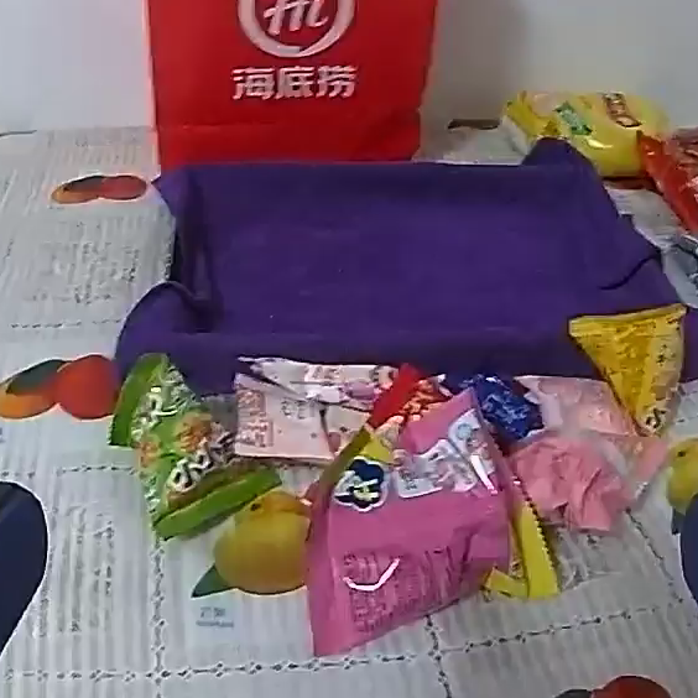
[request] To reach the purple cloth-lined tray at (430,264), which is stationary, would the green packet at (189,470) move closer to the camera or farther from the camera?
[reply] farther
[request] Tell me whether the green packet at (189,470) is left or right of the large pink packet at (410,532) in the image.
[reply] left
[request] Which way across the photo must the green packet at (189,470) be dragged so that it reaches the purple cloth-lined tray at (430,264)? Answer right or left.
[reply] right
[request] Depth relative to the camera, the large pink packet at (410,532) vs the purple cloth-lined tray at (430,264): closer or farther?
[reply] closer
[request] what move in the camera's directions, left/right, up/down and forward/back, gets the green packet at (189,470) to where the yellow packet at (636,348) is? A rough figure will do.
[reply] right: 24 cm, up: 5 cm, forward: 6 cm
